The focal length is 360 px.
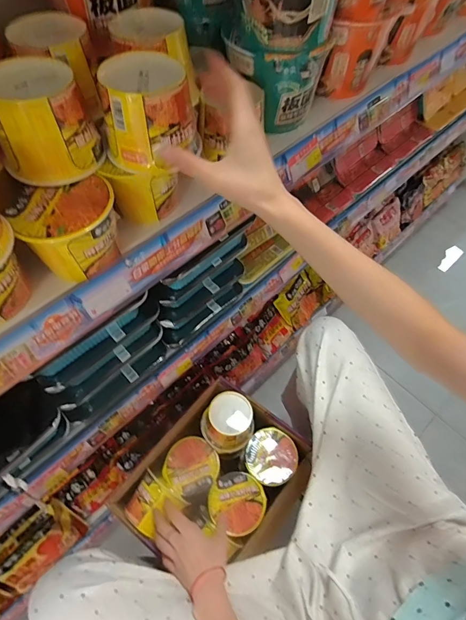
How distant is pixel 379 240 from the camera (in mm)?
1279

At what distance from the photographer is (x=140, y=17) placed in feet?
1.337

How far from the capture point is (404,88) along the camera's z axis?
638mm

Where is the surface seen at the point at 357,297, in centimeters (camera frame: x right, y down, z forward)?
(12.6, -1.3, 36.5)

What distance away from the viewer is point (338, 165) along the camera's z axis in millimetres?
840

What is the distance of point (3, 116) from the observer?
1.002 feet

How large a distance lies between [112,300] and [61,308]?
2.15 inches

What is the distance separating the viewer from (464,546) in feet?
1.422

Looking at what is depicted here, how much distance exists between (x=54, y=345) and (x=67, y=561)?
12.92 inches

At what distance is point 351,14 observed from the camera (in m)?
0.493

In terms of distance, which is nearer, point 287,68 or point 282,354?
point 287,68

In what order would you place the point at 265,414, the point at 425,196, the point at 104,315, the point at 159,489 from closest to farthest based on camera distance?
the point at 104,315
the point at 159,489
the point at 265,414
the point at 425,196

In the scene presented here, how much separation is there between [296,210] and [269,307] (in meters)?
0.708

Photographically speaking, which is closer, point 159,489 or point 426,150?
point 159,489

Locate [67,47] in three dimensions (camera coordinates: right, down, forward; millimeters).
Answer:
(-165, -262, 358)

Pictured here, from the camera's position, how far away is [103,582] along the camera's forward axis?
0.468 m

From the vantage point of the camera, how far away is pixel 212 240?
478 millimetres

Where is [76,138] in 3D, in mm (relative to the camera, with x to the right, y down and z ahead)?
(-146, -161, 338)

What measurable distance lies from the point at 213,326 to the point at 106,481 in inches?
18.44

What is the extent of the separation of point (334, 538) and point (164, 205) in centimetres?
51.7

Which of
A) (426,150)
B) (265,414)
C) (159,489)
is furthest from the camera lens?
(426,150)

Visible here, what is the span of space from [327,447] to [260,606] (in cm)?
22.7

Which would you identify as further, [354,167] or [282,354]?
[282,354]
